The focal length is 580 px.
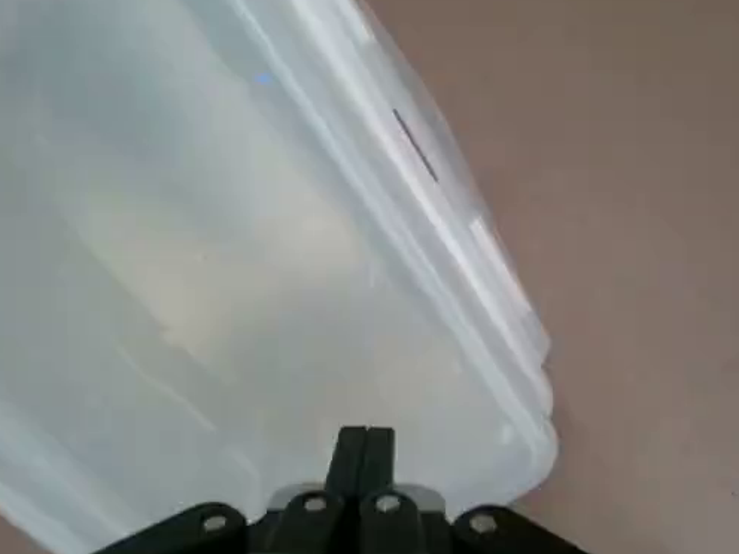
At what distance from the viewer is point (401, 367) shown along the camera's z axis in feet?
0.969

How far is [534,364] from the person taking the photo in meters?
0.185

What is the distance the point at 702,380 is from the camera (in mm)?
331

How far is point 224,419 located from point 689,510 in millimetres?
305

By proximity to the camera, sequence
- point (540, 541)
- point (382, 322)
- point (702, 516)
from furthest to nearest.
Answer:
point (702, 516), point (382, 322), point (540, 541)

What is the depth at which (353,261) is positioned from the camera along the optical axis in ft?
0.903

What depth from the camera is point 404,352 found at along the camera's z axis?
0.959ft

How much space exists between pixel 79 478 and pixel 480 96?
0.244m

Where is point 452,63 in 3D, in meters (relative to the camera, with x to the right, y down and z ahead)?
(0.036, -0.094, 0.251)

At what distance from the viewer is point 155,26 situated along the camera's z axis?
233mm

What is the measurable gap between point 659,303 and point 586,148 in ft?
0.330

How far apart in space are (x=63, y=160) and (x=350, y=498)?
20.5 centimetres

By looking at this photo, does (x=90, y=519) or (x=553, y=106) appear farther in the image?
(x=553, y=106)

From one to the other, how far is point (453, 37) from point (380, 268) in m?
0.109

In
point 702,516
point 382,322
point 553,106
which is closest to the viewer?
point 553,106

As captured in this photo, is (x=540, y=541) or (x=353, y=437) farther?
(x=353, y=437)

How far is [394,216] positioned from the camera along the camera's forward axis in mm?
152

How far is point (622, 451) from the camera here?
0.346 m

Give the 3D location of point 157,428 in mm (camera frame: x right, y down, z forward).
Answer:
(-105, 75, 292)

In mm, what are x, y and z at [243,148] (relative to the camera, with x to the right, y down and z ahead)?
(-54, -56, 253)

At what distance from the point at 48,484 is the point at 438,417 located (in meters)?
0.176

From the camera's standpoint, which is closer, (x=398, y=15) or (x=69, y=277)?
(x=398, y=15)

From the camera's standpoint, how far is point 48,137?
24.6cm
